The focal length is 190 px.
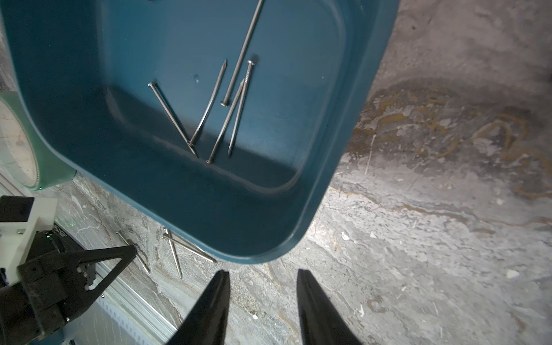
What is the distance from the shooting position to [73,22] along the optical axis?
6.48 inches

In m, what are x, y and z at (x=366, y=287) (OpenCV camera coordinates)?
(0.081, 0.089, 0.158)

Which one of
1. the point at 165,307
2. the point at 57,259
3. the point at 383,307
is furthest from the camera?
the point at 165,307

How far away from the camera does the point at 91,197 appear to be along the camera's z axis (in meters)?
0.290

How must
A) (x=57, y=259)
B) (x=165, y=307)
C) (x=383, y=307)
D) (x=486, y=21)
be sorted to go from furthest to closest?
(x=165, y=307)
(x=57, y=259)
(x=383, y=307)
(x=486, y=21)

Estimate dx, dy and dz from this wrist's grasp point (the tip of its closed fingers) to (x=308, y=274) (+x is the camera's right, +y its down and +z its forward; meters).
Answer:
(0.018, -0.007, -0.008)

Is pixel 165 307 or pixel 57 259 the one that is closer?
pixel 57 259

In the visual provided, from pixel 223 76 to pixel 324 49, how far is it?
7.7 centimetres

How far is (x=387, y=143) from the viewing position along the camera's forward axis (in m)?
0.124

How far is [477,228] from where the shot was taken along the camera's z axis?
119mm

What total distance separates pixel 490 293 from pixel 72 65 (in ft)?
1.195

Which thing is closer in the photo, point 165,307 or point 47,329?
point 47,329

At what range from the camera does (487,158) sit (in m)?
0.108

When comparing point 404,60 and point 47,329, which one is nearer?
point 404,60

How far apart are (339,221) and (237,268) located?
0.411 ft

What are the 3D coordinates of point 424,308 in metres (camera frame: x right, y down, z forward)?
(0.117, 0.096, 0.145)

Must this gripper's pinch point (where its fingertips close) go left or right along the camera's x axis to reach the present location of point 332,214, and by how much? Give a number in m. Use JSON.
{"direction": "right", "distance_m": 0.050}

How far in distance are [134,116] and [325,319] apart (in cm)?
22.9

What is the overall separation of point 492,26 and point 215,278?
173 millimetres

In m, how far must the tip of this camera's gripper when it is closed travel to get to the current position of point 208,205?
0.081

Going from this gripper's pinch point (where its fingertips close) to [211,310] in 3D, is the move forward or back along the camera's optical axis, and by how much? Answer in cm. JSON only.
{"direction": "back", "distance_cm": 2.7}

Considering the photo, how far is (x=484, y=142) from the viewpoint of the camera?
107 mm

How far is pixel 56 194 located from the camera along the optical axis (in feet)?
1.085

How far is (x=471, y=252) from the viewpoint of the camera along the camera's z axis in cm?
12.4

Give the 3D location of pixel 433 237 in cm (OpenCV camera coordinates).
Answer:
(11.1, 4.2, 12.9)

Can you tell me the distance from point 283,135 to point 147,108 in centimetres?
14.1

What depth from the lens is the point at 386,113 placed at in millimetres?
120
